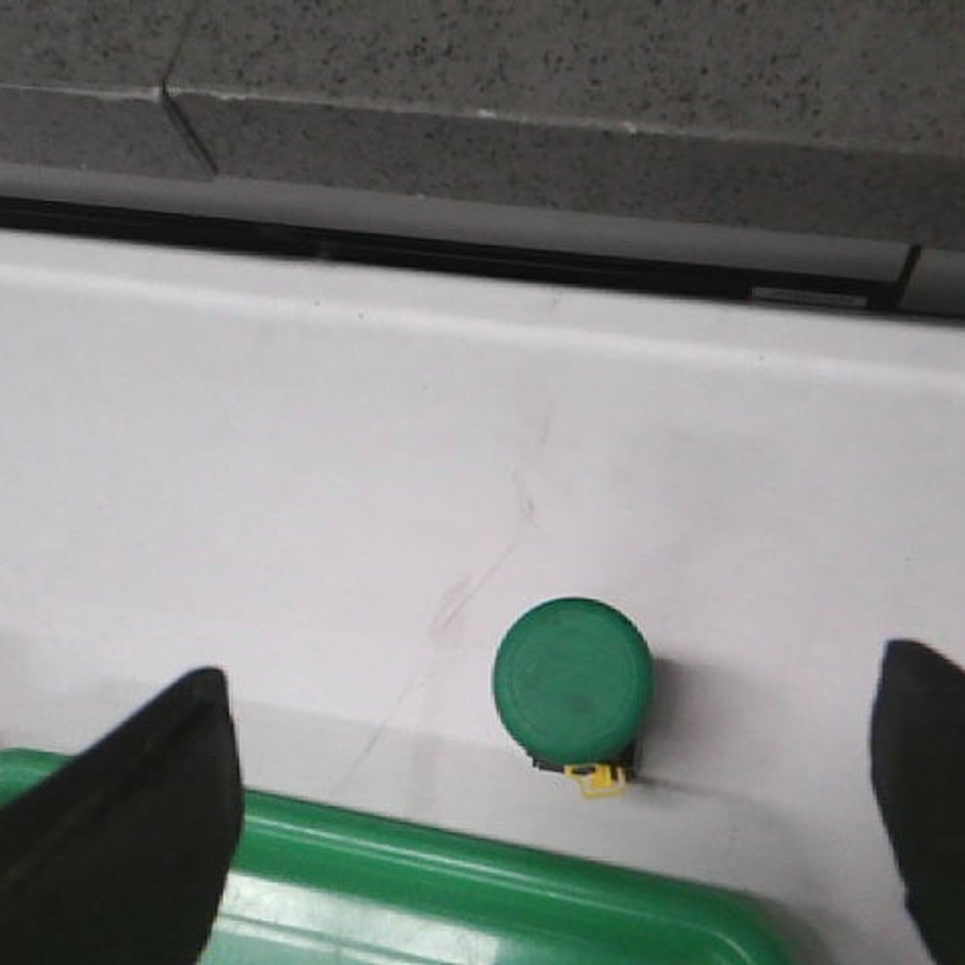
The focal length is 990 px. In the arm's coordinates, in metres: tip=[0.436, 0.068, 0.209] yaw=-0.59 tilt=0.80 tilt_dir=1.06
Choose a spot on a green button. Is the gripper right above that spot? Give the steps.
Green button: at (575, 664)
Where the gripper would land: (625, 844)
Gap right in the picture ~ -0.008 m
Gap up in the picture ~ 0.033 m
Picture right, in the arm's axes = (cos(yaw), sin(yaw)) = (cos(-0.59), sin(-0.59)) = (0.831, -0.556)
Picture up, in the arm's axes = (-sin(yaw), cos(yaw)) = (0.556, 0.831)
Move = gap right * picture right + gap up * picture up = -0.008 * (0.831, -0.556) + 0.033 * (0.556, 0.831) = (0.012, 0.032) m
New position = tip + move = (0.436, 0.068) + (0.012, 0.032) = (0.448, 0.100) m
Distance to move = sqrt(0.012**2 + 0.032**2) = 0.034 m
Lined up (within 0.02 m)? 0.034 >= 0.02, so no
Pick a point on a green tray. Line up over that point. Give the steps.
Green tray: at (330, 885)
Where the gripper would land: (625, 844)
Gap right in the picture ~ -0.085 m
Gap up in the picture ~ -0.010 m
Picture right, in the arm's axes = (cos(yaw), sin(yaw)) = (cos(-0.59), sin(-0.59)) = (0.831, -0.556)
Picture up, in the arm's axes = (-sin(yaw), cos(yaw)) = (0.556, 0.831)
Move = gap right * picture right + gap up * picture up = -0.085 * (0.831, -0.556) + (-0.010) * (0.556, 0.831) = (-0.076, 0.039) m
New position = tip + move = (0.436, 0.068) + (-0.076, 0.039) = (0.360, 0.107) m
Distance to move = sqrt((-0.076)**2 + 0.039**2) = 0.085 m
Lined up to begin with (within 0.02 m)? 0.085 >= 0.02, so no
